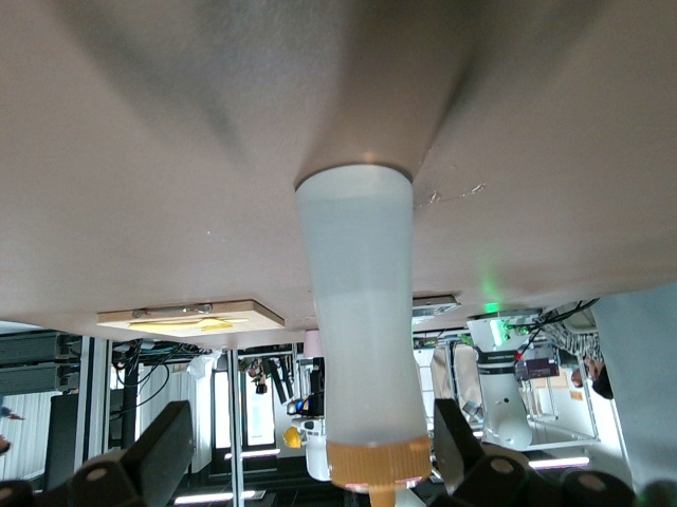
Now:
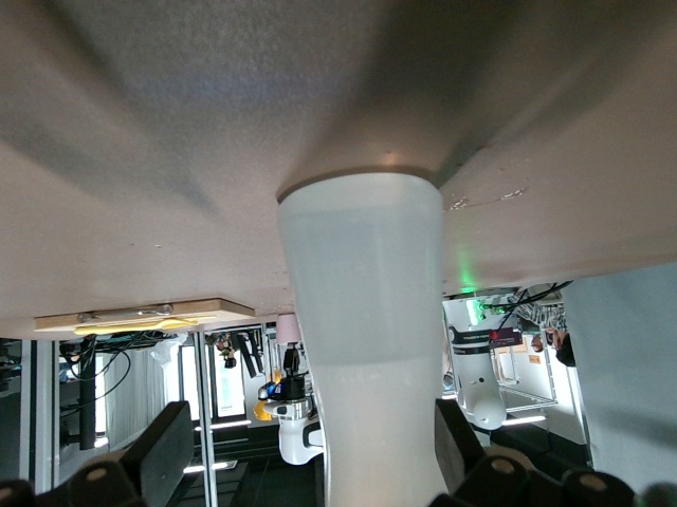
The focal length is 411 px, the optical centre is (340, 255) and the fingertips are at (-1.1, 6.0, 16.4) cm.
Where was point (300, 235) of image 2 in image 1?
[311, 222]
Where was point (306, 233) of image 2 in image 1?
[314, 221]
